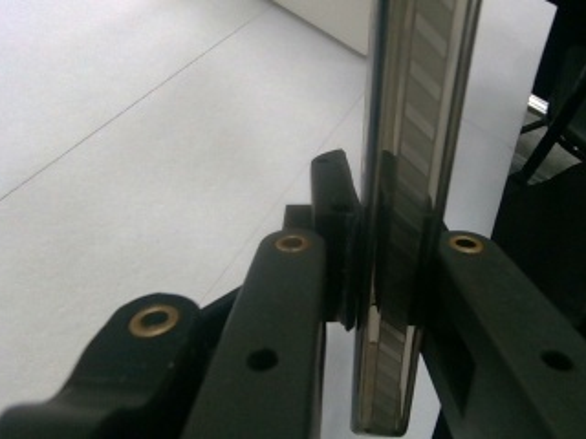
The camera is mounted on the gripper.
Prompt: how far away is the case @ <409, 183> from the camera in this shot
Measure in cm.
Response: Its depth is about 7.2cm.

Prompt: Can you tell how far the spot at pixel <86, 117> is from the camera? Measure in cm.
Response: Looks like 20.6cm.

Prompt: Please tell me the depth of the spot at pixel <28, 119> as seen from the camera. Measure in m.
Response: 0.199m or so.

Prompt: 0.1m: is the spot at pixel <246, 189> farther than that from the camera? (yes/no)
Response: yes

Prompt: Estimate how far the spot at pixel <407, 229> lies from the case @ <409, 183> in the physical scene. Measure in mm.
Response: Looks like 9mm.

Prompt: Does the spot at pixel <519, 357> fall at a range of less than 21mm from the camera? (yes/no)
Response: no

